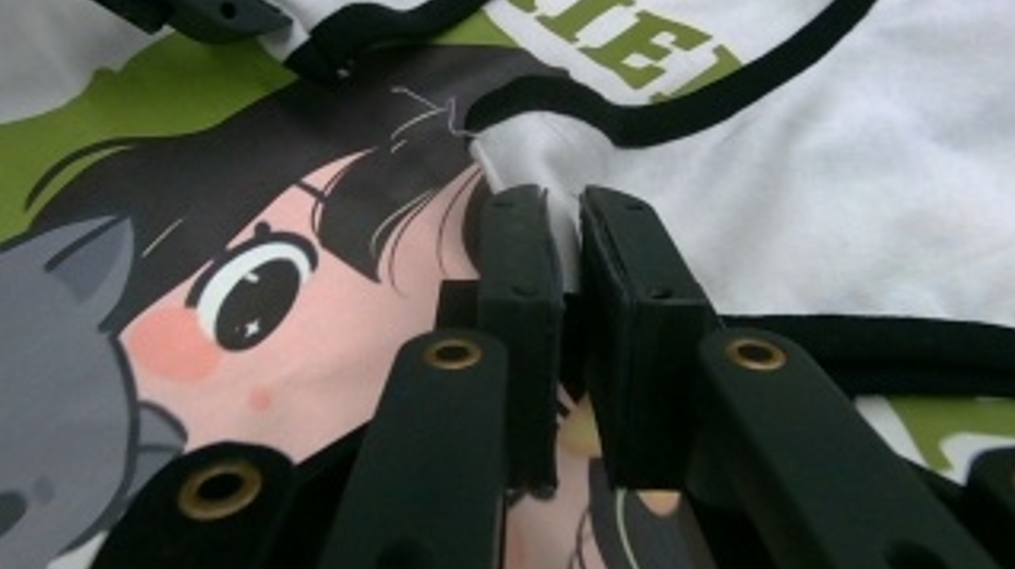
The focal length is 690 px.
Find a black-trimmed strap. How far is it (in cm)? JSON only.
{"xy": [886, 354], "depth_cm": 10.3}
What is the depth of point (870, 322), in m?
0.106
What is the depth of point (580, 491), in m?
0.113
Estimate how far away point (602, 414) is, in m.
0.083
